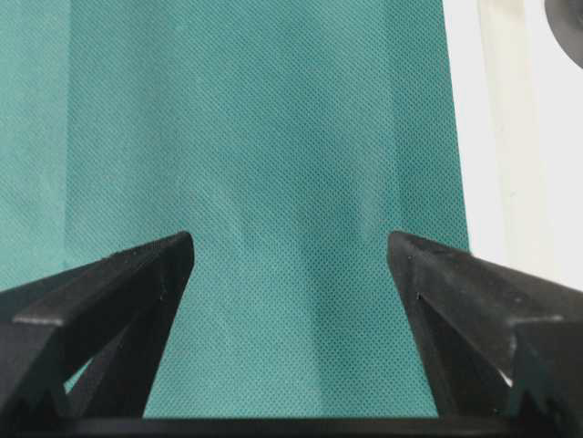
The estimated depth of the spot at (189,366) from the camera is 8.3 inches.
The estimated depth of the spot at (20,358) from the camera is 3.1 inches.
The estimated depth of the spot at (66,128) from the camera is 9.0 inches.
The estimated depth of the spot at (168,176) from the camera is 8.8 inches.
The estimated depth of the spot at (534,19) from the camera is 8.8 inches.
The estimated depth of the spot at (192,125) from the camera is 8.9 inches.
